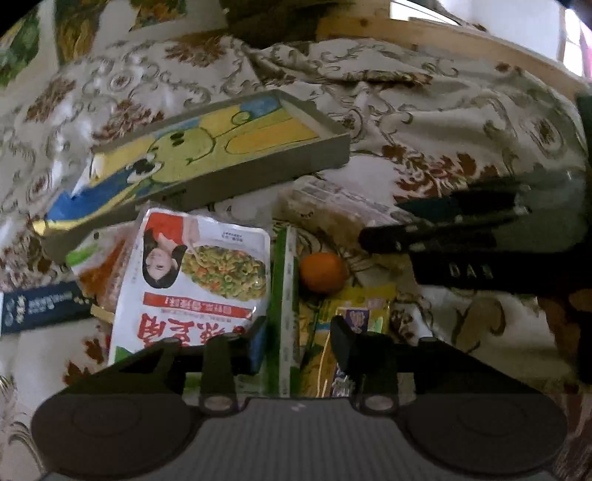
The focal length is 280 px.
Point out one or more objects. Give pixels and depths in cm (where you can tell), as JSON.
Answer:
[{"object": "navy packet", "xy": [40, 305]}, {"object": "green-edged packet", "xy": [284, 296], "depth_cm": 17.1}, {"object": "clear-wrapped bread packet", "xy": [332, 208]}, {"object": "grey tray", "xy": [259, 178], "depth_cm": 25.2}, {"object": "white noodle pouch", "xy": [192, 281], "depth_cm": 15.9}, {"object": "yellow packet", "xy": [356, 306], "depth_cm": 17.6}]

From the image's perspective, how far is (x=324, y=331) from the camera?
16.7 centimetres

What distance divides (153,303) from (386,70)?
0.505 metres

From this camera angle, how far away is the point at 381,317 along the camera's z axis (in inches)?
6.49

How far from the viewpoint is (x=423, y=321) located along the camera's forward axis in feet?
0.489

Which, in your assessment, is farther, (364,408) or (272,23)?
(272,23)

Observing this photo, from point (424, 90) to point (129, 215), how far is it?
41.7cm

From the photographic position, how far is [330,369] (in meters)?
0.148

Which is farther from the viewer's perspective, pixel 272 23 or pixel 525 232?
pixel 272 23

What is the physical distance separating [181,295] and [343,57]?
1.777ft

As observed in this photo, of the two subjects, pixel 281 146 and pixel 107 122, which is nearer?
pixel 281 146

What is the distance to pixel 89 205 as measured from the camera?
0.275 metres

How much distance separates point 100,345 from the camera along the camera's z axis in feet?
0.500

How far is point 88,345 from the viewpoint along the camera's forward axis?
5.88 inches

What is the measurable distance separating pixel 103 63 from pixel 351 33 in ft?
2.018

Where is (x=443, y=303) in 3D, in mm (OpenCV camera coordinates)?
(92, 31, 158)

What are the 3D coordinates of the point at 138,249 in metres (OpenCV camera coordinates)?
(-0.105, -0.005, 0.157)

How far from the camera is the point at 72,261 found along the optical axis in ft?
0.581
